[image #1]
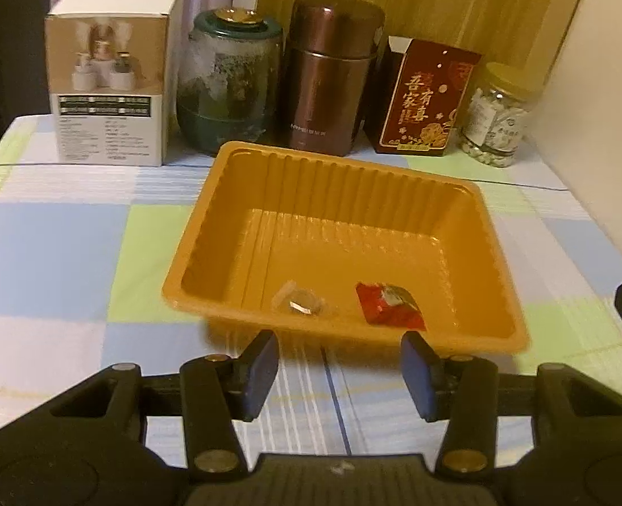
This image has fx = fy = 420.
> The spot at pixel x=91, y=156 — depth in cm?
44.5 centimetres.
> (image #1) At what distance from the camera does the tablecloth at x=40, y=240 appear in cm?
36.1 centimetres.
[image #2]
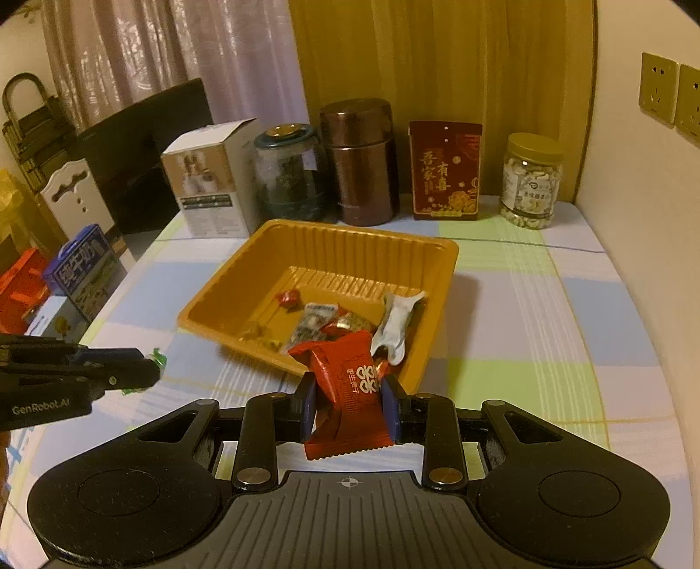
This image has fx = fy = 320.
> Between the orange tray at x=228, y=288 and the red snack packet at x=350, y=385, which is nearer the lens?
The red snack packet.
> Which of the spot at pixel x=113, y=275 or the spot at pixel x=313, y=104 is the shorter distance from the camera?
The spot at pixel x=313, y=104.
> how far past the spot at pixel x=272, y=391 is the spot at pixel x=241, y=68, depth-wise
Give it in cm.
76.7 centimetres.
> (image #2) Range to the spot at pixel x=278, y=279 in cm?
46.6 centimetres.
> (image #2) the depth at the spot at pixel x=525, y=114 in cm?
43.3 centimetres.
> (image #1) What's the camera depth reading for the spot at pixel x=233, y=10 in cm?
42.9 centimetres.
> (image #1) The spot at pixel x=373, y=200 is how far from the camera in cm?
44.0 centimetres.
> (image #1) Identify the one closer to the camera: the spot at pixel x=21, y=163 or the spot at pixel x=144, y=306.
The spot at pixel x=144, y=306.
